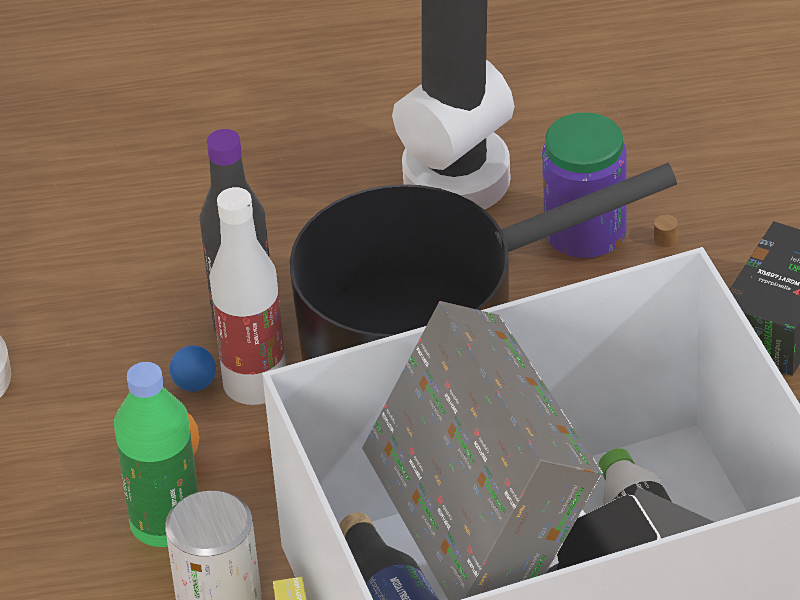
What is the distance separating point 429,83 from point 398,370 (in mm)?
412

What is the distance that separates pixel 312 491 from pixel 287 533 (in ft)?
0.628

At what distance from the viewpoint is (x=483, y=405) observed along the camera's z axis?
269.8 centimetres

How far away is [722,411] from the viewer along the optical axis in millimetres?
2947

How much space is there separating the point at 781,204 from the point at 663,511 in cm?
52.0

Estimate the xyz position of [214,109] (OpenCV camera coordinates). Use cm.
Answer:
(-18.7, -19.2, 338.2)

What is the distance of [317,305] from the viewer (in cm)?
315.4

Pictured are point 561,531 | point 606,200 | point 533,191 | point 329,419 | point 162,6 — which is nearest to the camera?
point 561,531

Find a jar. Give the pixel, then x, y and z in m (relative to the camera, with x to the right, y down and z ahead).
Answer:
(581, 172), at (0.169, -0.119, 3.121)

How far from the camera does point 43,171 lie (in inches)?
131.05

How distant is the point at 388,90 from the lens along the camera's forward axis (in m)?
3.390

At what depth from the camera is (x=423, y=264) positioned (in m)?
3.181

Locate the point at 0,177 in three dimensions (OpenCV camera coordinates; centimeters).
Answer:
(-39.7, -12.2, 332.5)

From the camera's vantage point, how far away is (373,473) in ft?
9.613

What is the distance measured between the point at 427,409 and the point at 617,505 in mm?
176

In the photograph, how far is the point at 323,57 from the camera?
11.259 feet

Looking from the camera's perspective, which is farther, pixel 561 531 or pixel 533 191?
pixel 533 191

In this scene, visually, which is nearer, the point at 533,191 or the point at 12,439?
the point at 12,439
